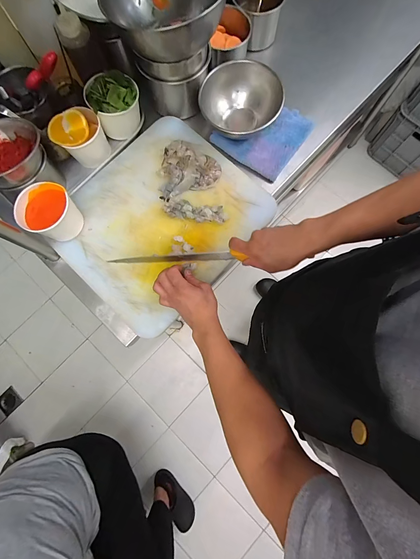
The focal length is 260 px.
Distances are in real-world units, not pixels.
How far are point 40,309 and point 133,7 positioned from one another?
1.307 meters

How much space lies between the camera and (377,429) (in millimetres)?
176

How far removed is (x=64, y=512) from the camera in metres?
0.691

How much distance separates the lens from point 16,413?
121.6 cm

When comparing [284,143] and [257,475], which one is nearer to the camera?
[257,475]

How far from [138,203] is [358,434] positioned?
0.521 m

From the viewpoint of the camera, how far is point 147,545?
903mm

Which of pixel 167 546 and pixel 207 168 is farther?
pixel 167 546

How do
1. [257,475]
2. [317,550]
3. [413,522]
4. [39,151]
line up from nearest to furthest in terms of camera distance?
[413,522] → [317,550] → [257,475] → [39,151]

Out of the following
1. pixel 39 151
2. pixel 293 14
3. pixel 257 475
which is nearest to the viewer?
pixel 257 475

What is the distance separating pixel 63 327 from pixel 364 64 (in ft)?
5.708

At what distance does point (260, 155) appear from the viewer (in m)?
0.584

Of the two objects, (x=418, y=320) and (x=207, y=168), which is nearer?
(x=418, y=320)

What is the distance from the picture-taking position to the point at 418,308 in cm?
20.4

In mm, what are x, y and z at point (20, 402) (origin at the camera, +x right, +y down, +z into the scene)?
(-886, 575, 1237)

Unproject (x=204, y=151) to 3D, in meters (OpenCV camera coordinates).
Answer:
(-0.013, -0.275, 0.567)

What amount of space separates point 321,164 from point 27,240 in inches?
49.38

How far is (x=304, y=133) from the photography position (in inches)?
22.75

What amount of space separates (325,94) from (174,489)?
6.049 feet

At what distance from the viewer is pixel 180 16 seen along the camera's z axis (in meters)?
0.513

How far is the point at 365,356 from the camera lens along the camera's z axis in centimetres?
21.8

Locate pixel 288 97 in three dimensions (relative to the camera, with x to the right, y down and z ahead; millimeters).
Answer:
(346, -808, 1172)

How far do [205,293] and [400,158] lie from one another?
1.454 metres
